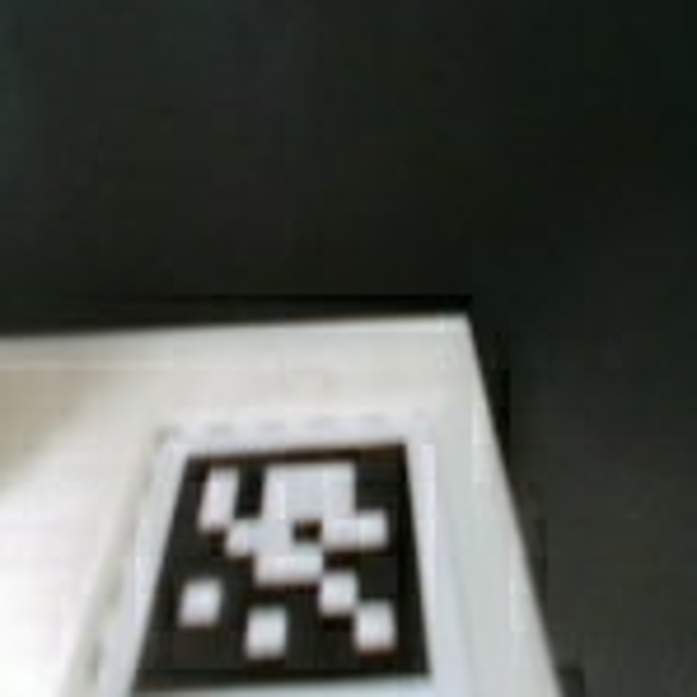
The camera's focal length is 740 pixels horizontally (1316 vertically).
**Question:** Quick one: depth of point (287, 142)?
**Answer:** It's roughly 0.091 m from the lens.

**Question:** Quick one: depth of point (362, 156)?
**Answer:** It's roughly 0.092 m from the lens.

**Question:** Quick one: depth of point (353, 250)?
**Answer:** It's roughly 0.094 m from the lens.

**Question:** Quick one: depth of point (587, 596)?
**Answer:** It's roughly 0.103 m from the lens.

